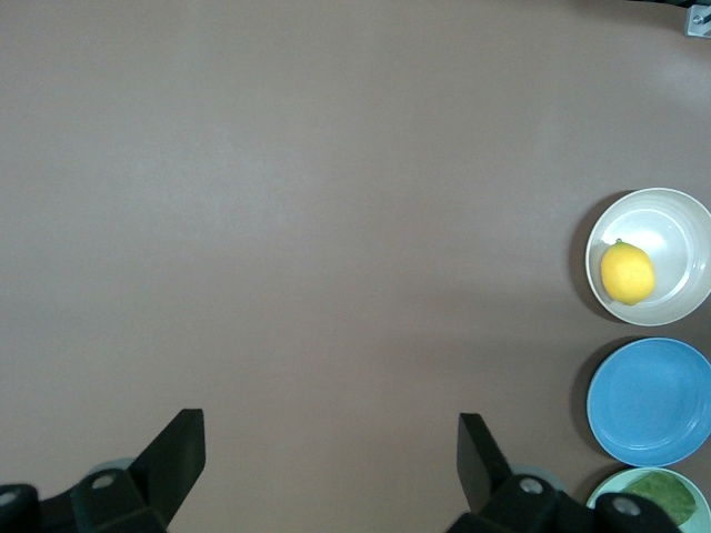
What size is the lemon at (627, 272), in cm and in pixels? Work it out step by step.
True span ≈ 7.5 cm
Edges: (614, 299), (639, 249)
Span in the image = √((639 - 614)² + (299 - 249)²) = 56 px
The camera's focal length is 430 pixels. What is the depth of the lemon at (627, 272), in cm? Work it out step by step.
Distance = focal length × true span / span in the image = 430 × 7.5 / 56 = 57.6 cm
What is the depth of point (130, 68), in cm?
59.5
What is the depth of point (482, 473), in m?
0.120
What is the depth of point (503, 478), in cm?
11.4
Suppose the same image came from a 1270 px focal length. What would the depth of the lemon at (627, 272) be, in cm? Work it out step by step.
Distance = focal length × true span / span in the image = 1270 × 7.5 / 56 = 170.1 cm
